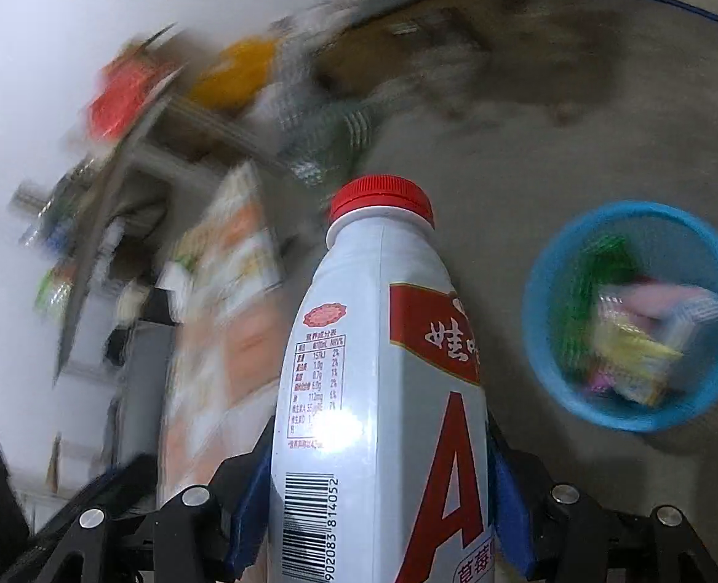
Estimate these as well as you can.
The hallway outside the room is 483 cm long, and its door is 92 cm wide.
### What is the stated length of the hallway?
The hallway is stated to be 483 cm long.

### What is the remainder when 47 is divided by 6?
The remainder is 5.

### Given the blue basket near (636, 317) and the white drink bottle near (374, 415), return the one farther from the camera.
Of the blue basket near (636, 317) and the white drink bottle near (374, 415), the more remote from the camera is the blue basket.

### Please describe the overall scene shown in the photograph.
A gripper holds a white bottle with a red cap and red lettering in the foreground. Behind it is a grey floor with a round blue container holding colourful items on the right. Blurred, cluttered furniture and assorted objects appear along the left side.

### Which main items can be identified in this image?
A bottle, a blue round container, and a cluttered shelf or table.

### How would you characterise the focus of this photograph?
The object held in the foreground is fairly sharp, while the background is heavily blurred.

